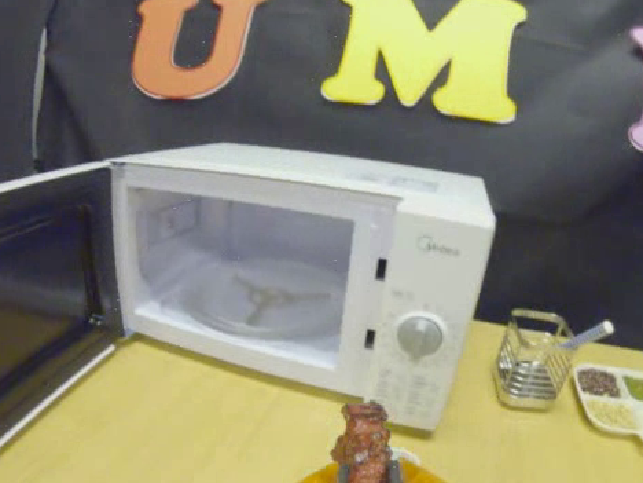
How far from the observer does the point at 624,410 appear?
41.0 cm

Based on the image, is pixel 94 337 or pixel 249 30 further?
pixel 249 30

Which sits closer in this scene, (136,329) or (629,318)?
(136,329)

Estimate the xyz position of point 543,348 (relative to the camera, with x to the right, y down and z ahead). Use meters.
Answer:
(0.246, 0.131, 0.433)

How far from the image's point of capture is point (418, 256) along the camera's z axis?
0.343m

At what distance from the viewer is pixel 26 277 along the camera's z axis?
357 millimetres

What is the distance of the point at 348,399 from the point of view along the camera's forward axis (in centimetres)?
43.2

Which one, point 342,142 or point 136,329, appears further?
point 342,142

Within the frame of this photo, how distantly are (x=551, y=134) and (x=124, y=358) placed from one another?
76.0 centimetres

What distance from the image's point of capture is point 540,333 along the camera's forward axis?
476mm

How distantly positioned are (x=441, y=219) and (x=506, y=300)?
0.511 meters

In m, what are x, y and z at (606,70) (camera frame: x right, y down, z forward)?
(0.499, -0.370, 0.623)

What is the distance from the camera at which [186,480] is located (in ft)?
0.978

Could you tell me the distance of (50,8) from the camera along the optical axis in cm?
72.4

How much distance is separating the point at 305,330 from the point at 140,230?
24.1 cm

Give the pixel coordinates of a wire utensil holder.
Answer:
(529, 363)

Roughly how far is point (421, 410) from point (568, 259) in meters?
0.510

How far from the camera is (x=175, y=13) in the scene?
2.590ft
